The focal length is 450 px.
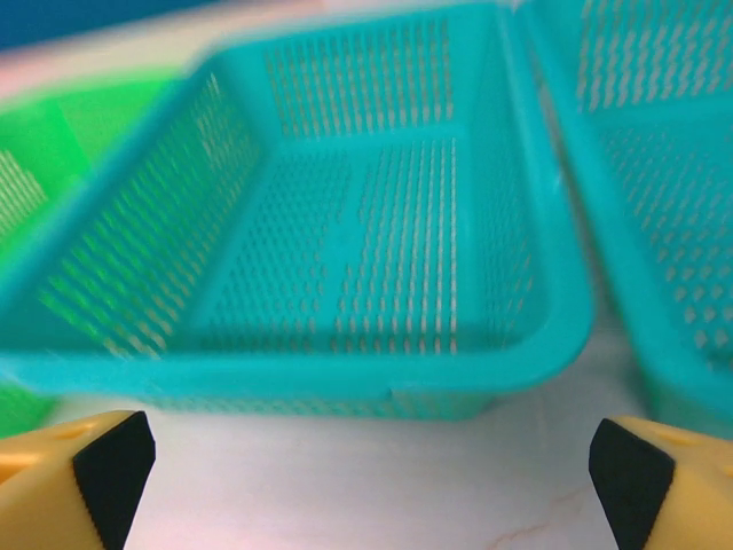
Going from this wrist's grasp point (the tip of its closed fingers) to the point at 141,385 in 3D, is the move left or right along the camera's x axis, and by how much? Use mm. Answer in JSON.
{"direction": "left", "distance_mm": 80}

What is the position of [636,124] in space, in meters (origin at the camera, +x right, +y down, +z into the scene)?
(0.224, -0.124, 0.367)

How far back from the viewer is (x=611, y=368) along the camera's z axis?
0.232 metres

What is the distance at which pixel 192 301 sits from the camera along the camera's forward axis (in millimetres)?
313

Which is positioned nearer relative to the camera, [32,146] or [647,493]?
[647,493]

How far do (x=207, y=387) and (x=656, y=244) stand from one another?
275 millimetres

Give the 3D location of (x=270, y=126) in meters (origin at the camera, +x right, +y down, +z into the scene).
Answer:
(-0.090, -0.143, 0.433)

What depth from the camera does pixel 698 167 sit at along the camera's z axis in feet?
1.047

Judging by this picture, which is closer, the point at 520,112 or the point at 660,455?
the point at 660,455

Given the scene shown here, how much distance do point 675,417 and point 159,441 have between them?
261mm

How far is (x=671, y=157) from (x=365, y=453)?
308 millimetres

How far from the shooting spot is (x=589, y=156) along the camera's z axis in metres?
0.189

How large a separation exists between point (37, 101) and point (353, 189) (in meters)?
0.345

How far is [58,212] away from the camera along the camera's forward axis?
0.252 metres

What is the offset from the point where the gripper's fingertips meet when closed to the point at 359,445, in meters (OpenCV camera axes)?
(-0.004, 0.055, 0.140)

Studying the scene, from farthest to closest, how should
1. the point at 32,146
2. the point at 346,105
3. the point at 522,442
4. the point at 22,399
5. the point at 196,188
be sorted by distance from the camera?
the point at 32,146
the point at 346,105
the point at 196,188
the point at 22,399
the point at 522,442

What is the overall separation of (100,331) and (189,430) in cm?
7.5

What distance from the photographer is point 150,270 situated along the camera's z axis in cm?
29.0

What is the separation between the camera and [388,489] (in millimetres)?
215

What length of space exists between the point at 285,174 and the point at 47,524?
379mm

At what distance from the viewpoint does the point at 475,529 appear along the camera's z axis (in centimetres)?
19.6

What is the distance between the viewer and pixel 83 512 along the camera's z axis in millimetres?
75

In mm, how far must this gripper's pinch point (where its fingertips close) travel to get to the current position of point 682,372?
89

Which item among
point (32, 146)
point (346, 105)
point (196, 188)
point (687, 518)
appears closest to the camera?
point (687, 518)

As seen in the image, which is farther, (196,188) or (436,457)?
(196,188)

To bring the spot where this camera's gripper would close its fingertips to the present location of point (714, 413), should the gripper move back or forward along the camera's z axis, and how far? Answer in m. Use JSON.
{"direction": "forward", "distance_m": 0.023}

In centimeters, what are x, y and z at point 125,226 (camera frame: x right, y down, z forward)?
(-14.8, -3.0, 27.8)
